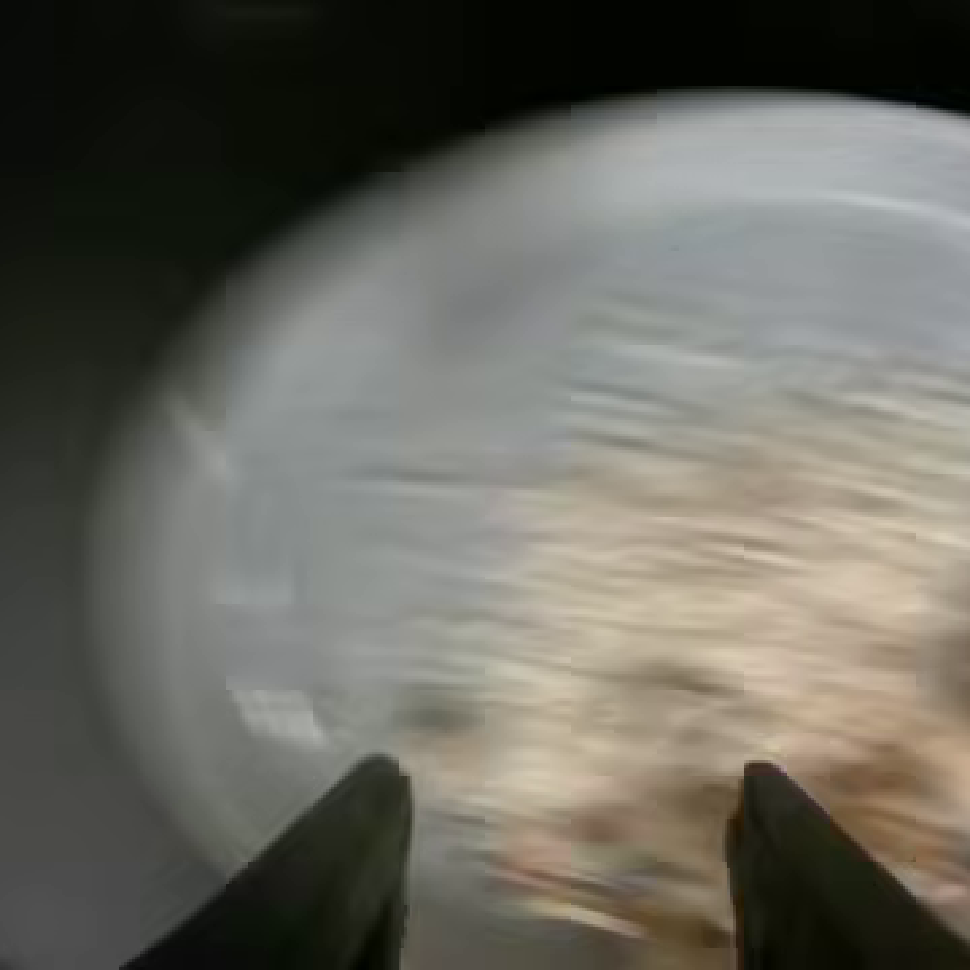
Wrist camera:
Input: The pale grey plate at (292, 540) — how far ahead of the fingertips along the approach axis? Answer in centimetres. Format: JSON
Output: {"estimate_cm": 6.2}
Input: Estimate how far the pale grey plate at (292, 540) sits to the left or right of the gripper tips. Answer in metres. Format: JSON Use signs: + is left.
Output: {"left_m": 0.048}
